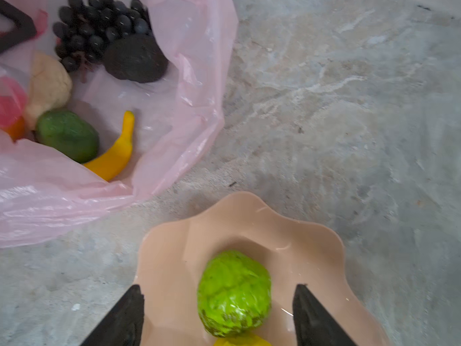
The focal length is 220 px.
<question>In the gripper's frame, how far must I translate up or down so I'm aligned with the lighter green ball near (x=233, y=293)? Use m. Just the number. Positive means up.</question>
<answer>-0.097</answer>
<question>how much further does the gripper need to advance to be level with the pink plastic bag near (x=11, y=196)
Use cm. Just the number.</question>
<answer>10.0</answer>
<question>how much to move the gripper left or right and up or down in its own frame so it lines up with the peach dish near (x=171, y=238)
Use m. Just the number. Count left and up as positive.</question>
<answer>[0.044, -0.077]</answer>
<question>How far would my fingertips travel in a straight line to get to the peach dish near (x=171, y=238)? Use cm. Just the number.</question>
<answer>14.7</answer>
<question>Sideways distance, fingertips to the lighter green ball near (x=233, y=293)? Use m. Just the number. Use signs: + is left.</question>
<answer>-0.018</answer>
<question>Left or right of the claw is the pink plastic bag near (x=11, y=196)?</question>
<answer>left</answer>
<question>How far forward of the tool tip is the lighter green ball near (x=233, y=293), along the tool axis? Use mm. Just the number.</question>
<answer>72</answer>
